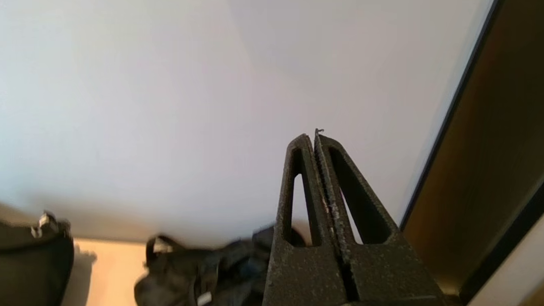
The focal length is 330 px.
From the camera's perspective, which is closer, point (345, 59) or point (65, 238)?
point (345, 59)

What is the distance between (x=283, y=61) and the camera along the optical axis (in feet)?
1.883

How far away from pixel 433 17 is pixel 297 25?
8.24 inches

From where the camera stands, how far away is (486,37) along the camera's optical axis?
20.08 inches

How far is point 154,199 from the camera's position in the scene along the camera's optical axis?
81.9 cm

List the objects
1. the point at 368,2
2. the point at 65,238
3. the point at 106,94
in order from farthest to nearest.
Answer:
the point at 65,238
the point at 106,94
the point at 368,2

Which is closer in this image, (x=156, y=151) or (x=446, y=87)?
(x=446, y=87)

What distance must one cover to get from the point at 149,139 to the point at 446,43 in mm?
586

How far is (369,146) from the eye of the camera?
0.666 meters

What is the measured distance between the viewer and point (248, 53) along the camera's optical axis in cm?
57.0

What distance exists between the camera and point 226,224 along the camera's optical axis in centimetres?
85.5

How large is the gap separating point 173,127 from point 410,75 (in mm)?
461

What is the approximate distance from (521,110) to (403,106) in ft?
0.676

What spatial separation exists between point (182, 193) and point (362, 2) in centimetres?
56.1

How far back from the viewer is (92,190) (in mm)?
816

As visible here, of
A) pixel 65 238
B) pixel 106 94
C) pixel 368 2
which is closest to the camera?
pixel 368 2

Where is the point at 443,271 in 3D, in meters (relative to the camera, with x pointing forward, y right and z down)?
(0.936, 0.492, 0.341)

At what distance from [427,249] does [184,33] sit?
2.595ft

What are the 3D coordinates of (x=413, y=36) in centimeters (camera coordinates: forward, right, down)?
(53.1, 22.6, -18.5)

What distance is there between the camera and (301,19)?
52.9cm

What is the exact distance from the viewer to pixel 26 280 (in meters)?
0.656

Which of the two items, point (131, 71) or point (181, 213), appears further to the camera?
point (181, 213)

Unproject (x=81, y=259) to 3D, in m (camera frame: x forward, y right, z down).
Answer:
(0.899, -0.530, 0.296)
